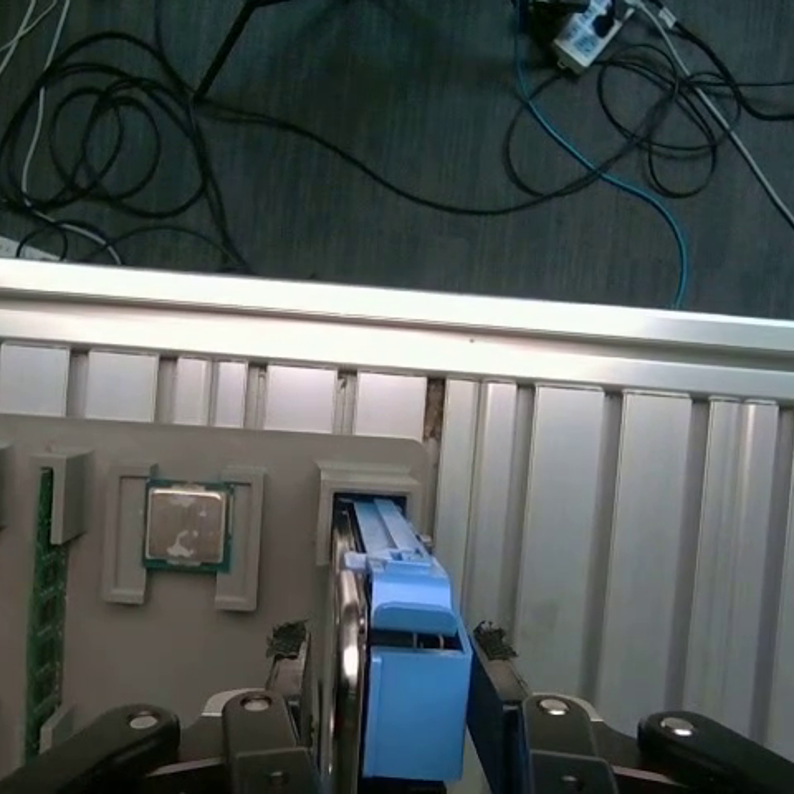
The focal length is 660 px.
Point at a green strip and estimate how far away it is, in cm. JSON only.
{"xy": [50, 558], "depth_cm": 26.4}
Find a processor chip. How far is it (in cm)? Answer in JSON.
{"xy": [186, 536], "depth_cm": 27.0}
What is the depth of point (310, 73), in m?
1.11
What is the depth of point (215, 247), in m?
1.12
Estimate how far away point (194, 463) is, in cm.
27.8
